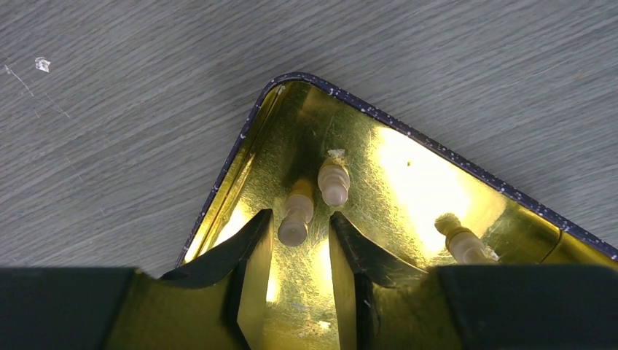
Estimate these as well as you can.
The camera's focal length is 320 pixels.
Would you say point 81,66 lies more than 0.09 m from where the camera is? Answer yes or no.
yes
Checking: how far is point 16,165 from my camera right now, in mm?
I'd say 178 mm.
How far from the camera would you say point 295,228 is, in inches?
Approximately 6 in.
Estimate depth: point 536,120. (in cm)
Its depth is about 15 cm.
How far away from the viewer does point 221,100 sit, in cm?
Point 221,100 sits about 16 cm away.
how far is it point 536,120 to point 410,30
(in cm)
I get 8 cm.
